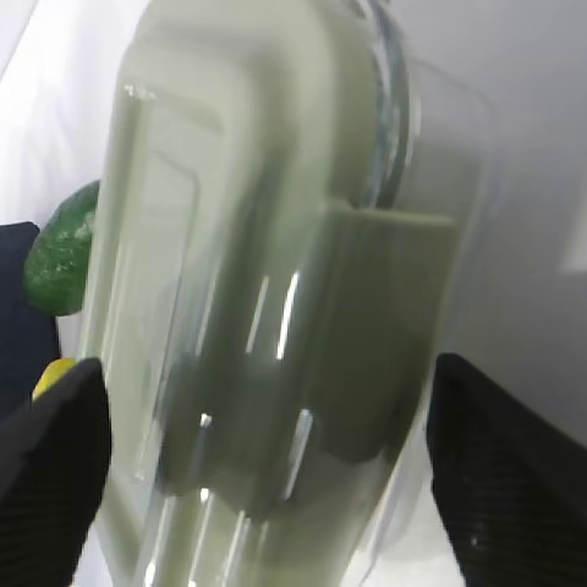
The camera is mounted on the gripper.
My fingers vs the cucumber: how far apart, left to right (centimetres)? left by 10.6
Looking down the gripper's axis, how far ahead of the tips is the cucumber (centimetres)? 19.3
